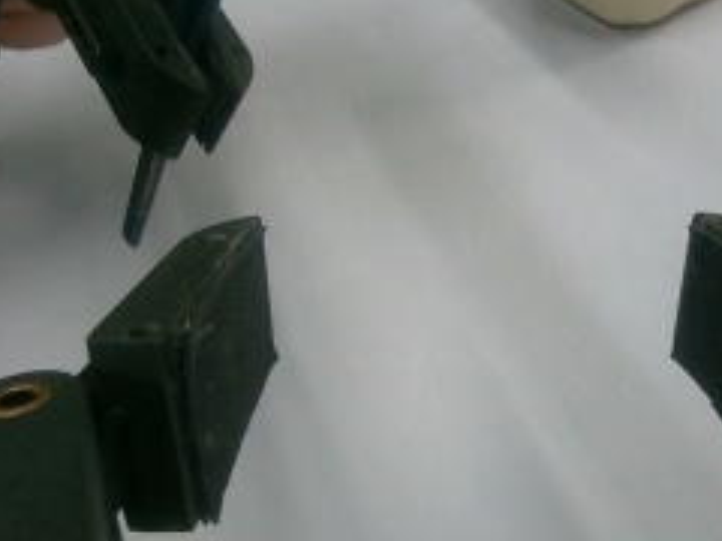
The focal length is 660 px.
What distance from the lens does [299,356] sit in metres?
0.22

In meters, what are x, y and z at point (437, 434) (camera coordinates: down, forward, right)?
(0.048, 0.188, 0.023)

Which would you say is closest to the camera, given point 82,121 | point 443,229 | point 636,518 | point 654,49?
point 636,518

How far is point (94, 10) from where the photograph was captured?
14.3 cm

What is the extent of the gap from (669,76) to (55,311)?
254mm

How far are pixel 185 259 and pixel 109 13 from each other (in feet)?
0.26

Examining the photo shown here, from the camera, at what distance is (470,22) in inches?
11.76

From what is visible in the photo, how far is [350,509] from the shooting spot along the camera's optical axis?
0.600 ft

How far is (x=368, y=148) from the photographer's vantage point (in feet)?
0.88

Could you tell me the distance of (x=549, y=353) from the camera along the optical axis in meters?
0.19

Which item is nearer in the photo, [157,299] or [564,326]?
[157,299]

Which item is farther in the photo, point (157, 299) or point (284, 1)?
point (284, 1)

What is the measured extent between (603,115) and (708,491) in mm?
144

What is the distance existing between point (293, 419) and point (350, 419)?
1.9cm

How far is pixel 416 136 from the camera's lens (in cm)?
26.4

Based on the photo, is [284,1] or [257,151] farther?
[284,1]

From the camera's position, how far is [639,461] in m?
0.17

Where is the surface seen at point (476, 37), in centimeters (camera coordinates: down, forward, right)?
(-10.5, 29.1, 5.3)

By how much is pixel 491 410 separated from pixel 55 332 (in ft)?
0.55

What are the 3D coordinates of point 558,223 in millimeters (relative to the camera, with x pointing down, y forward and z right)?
(-16, 219, 68)

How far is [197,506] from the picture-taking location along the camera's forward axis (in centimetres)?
7.5

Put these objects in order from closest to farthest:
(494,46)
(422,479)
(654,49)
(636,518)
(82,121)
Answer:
(636,518)
(422,479)
(654,49)
(494,46)
(82,121)

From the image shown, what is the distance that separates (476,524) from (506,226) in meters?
0.10
